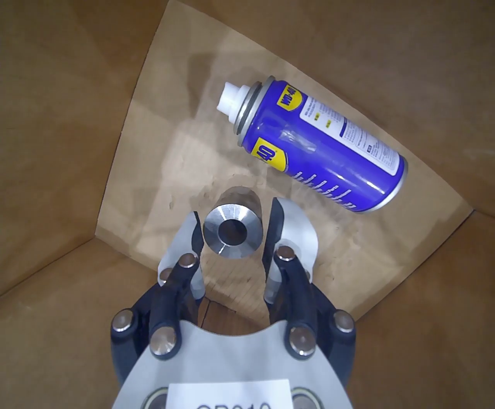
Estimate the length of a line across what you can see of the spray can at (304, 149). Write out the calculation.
Real size ≈ 4.7 cm
Edges: (289, 175), (329, 107)
Size in the image = √((329 − 289)² + (175 − 107)²) = 79 px
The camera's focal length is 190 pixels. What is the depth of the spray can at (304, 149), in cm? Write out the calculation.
Distance from the camera = focal length × real size ÷ size in the image = 190 × 4.7 ÷ 79 = 11.3 cm
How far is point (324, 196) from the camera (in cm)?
15.8
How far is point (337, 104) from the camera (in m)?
0.133
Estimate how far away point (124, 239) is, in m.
0.190
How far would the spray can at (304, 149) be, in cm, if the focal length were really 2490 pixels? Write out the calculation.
Distance from the camera = focal length × real size ÷ size in the image = 2490 × 4.7 ÷ 79 = 148.1 cm
